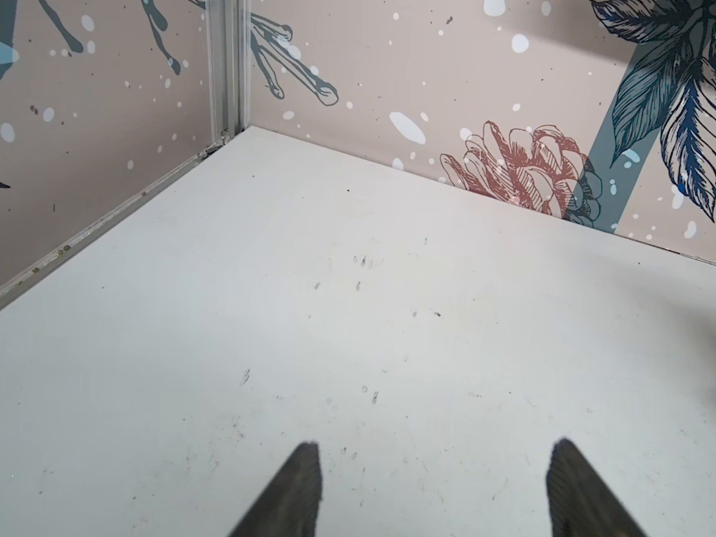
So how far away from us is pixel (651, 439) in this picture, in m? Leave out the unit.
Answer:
0.335
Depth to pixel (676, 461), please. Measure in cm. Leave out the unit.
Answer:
32.2
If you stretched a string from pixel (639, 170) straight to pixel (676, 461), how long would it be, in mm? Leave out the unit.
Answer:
405
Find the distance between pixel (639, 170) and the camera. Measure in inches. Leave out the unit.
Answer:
21.8
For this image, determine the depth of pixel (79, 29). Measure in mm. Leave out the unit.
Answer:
419
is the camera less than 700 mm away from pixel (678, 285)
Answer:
yes
